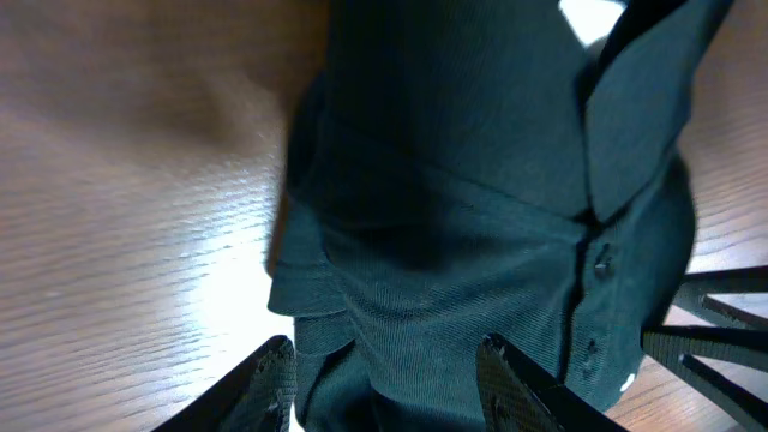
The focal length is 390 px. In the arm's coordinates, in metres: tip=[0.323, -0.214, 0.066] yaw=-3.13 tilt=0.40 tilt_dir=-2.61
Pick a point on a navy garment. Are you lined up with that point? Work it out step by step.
Navy garment: at (492, 217)
Spot straight below the gripper: (340, 281)
Error right in the picture ~ 0.048 m
Error up in the picture ~ 0.023 m
Picture right, in the arm's axes = (cos(yaw), sin(yaw)) = (cos(-3.13), sin(-3.13)) = (-1.000, -0.012)
Picture up, in the arm's axes = (-sin(yaw), cos(yaw)) = (0.012, -1.000)
Move = error right * picture right + error up * picture up = 0.048 * (-1.000, -0.012) + 0.023 * (0.012, -1.000) = (-0.048, -0.024) m
New position = tip + move = (0.323, -0.214) + (-0.048, -0.024) = (0.275, -0.238) m
Distance to move = sqrt((-0.048)**2 + (-0.024)**2) = 0.054 m
Lined up (within 0.02 m)? 0.054 >= 0.02, so no
